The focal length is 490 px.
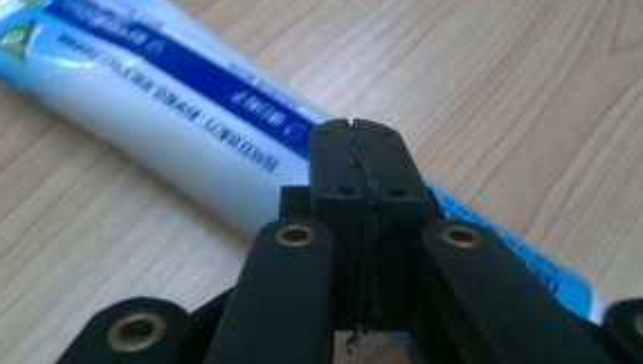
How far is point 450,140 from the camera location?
0.162 metres

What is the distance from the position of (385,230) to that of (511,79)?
115mm

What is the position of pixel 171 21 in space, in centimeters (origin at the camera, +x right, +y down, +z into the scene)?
(-4.4, -4.7, 14.1)

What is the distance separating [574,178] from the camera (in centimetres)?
16.2

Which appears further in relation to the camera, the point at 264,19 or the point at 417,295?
the point at 264,19

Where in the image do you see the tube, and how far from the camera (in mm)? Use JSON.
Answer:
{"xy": [169, 95], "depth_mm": 125}

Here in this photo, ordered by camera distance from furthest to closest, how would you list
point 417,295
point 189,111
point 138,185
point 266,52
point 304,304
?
point 266,52, point 138,185, point 189,111, point 417,295, point 304,304

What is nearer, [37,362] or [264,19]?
[37,362]

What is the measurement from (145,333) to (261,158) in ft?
0.199

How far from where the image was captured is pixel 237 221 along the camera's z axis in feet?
0.414

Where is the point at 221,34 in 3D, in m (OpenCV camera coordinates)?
(-0.035, -0.051, 0.168)

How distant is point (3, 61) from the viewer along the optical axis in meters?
0.137

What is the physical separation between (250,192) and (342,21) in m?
0.087

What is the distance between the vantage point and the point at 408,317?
8.7 centimetres

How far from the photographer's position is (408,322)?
87mm

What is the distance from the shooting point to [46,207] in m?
0.138

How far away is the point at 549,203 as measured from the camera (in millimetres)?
157

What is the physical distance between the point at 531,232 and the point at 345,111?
7.0 centimetres
